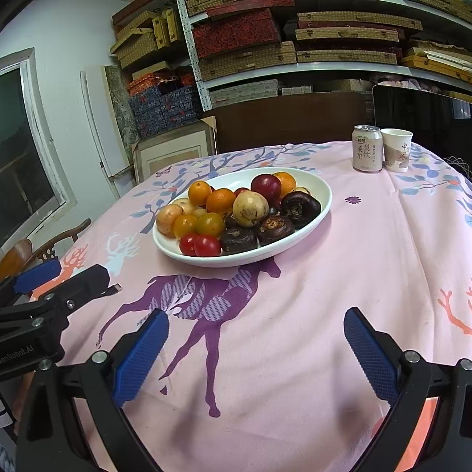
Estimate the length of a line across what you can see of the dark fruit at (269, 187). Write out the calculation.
Real size: about 3.9 cm
Endpoints: (255, 177), (280, 195)
Size in the image = sqrt((280 - 255)^2 + (195 - 177)^2) = 31 px
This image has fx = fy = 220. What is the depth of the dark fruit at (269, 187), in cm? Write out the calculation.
Depth = focal length * real size / size in the image = 220 * 3.9 / 31 = 27.7 cm
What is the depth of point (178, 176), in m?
0.56
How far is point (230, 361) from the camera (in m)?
0.17
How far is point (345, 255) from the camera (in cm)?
23.4
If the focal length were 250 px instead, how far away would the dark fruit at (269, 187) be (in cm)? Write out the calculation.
Depth = focal length * real size / size in the image = 250 * 3.9 / 31 = 31.5 cm
